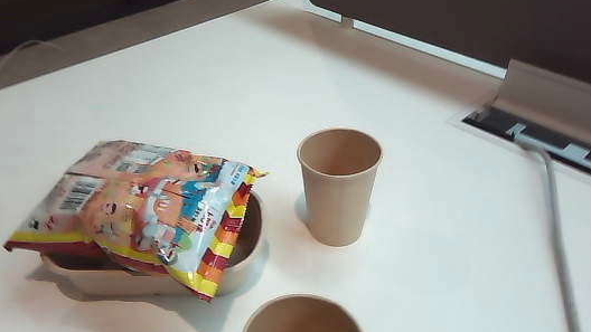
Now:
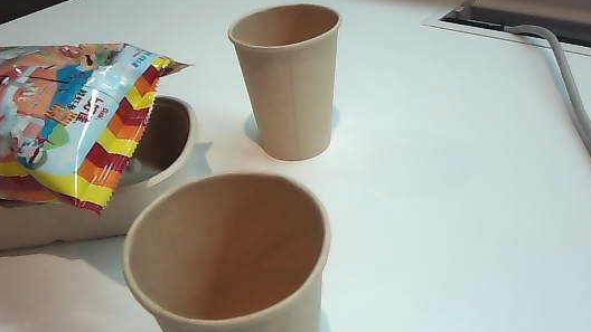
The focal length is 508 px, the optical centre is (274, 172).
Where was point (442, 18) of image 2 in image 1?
[465, 118]
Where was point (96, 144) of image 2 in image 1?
[208, 249]
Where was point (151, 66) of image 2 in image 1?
[243, 182]
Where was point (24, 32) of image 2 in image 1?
[107, 76]
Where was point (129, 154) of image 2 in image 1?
[227, 256]
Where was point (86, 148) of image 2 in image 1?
[202, 252]
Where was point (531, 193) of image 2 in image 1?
[508, 304]
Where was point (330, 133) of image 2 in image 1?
[363, 226]
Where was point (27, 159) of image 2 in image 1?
[164, 257]
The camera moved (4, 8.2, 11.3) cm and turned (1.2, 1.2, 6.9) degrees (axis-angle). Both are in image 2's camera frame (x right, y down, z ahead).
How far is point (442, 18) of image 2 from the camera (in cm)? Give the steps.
In image 1: (465, 118)
Lens distortion: small
Without the rotation = (465, 118) rotated by (-1.2, -1.2, -6.9) degrees = (445, 107)
Shift in y = 107 − 18 = 89 px
Pixels from centre = 107 − 172 = -65 px
Depth = (focal length × move down − pixels from centre × move ahead) / shift = (508 × 8.2 − (-65) × 11.3) / 89 = (4165.6 − (-734.5)) / 89 = 4900.1 / 89 = 55.1 cm
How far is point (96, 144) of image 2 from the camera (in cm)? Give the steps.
In image 1: (208, 249)
Lens distortion: small
Without the rotation = (208, 249) rotated by (-1.2, -1.2, -6.9) degrees = (207, 268)
Shift in y = 268 − 144 = 124 px
Pixels from centre = 268 − 172 = 96 px
Depth = (focal length × move down − pixels from centre × move ahead) / shift = (508 × 8.2 − 96 × 11.3) / 124 = (4165.6 − 1084.8) / 124 = 3080.8 / 124 = 24.8 cm
